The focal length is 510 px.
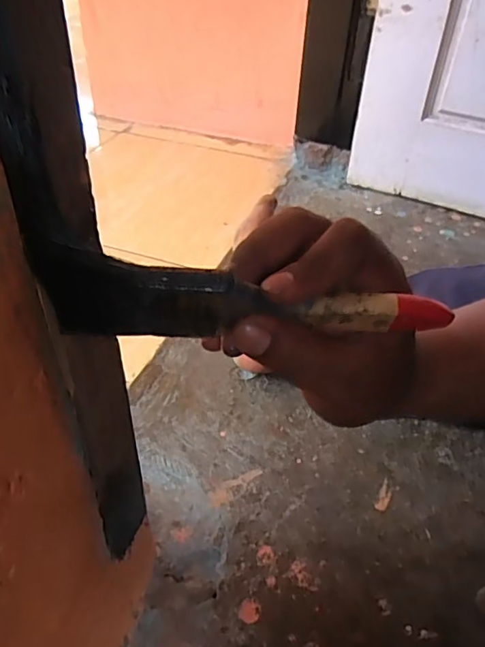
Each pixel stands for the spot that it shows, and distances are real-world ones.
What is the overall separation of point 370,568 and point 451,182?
61.1 cm

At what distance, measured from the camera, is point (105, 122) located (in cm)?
112.6

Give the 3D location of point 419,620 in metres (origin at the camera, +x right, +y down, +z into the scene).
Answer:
(0.131, 0.218, 0.376)

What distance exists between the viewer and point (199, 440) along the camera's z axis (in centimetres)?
49.1

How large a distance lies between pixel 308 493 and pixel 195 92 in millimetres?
916

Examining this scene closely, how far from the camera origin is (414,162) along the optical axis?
0.801 m

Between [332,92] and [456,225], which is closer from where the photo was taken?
[456,225]

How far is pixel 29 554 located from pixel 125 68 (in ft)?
3.376

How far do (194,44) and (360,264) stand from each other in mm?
947

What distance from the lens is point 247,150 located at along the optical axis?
3.336 feet

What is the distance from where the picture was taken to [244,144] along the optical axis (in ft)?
3.401

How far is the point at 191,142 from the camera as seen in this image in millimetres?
1048

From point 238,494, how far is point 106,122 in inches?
37.22

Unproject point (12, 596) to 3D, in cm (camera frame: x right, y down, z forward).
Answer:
(-9.3, 11.0, 20.7)

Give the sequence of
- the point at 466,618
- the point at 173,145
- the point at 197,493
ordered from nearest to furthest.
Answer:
the point at 466,618 < the point at 197,493 < the point at 173,145

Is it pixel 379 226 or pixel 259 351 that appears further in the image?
pixel 379 226

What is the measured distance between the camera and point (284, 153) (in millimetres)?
999

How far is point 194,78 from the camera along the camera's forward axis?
3.470 ft

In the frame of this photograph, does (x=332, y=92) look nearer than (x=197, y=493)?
No

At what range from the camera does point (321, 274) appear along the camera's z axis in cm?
20.9

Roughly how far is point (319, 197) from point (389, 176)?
11.7 cm

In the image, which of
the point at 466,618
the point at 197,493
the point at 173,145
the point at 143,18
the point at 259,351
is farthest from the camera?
the point at 173,145

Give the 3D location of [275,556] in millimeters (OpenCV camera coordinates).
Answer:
(27, 187, 410)
